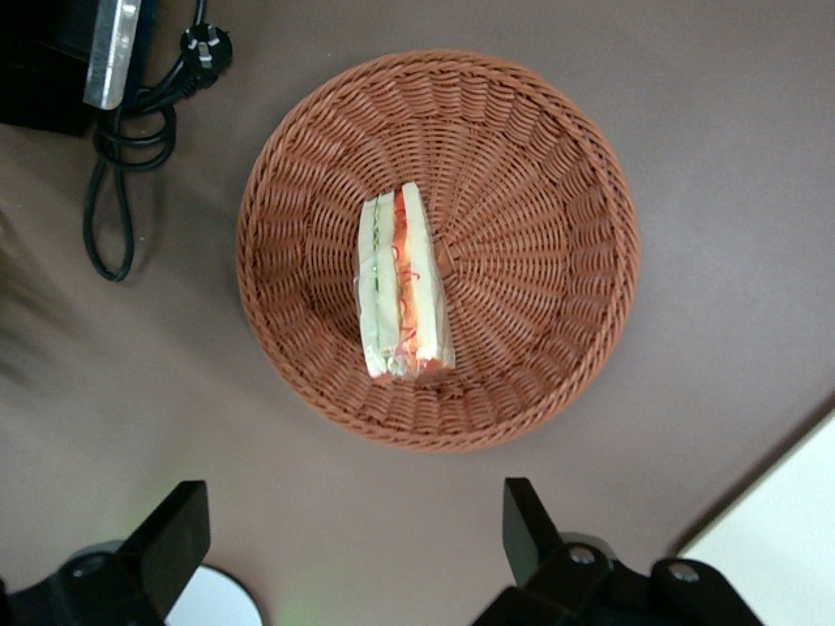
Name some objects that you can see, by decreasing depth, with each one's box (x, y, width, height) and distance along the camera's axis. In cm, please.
- brown wicker basket: [237, 51, 402, 400]; 38.7 cm
- black power cable: [82, 0, 150, 282]; 37.7 cm
- wrapped sandwich: [356, 183, 99, 198]; 31.7 cm

